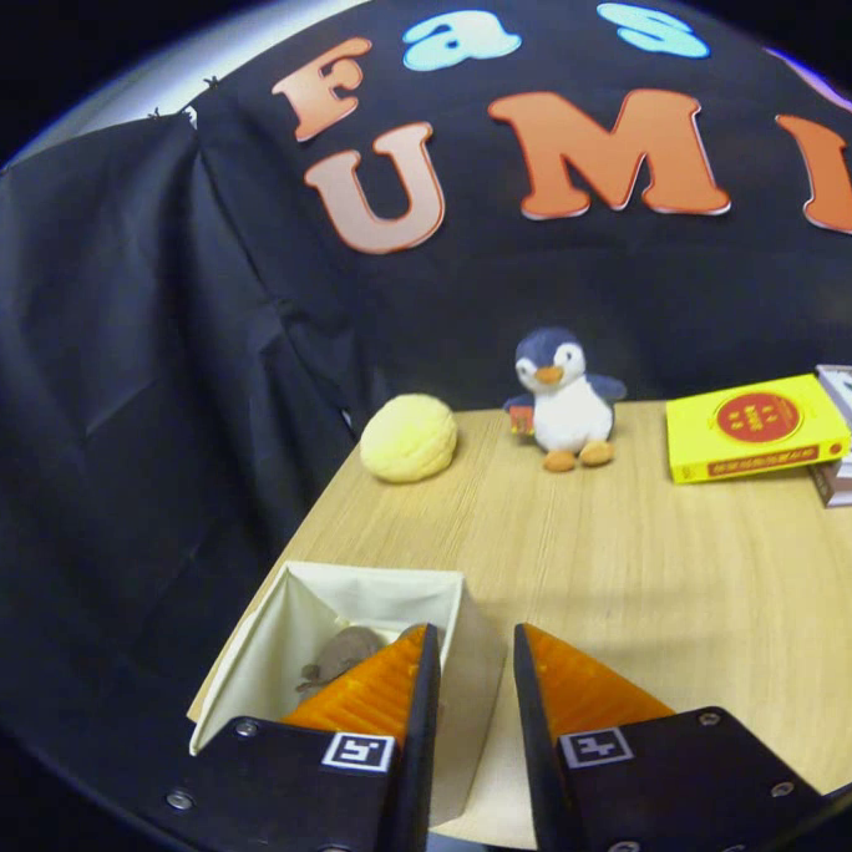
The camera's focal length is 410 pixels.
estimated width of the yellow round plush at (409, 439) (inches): 6.4
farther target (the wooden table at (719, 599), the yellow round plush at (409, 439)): yellow round plush
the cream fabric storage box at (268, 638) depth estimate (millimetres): 321
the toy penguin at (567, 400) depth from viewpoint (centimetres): 58.6
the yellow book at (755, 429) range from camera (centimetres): 47.3
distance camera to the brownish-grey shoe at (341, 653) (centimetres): 36.8
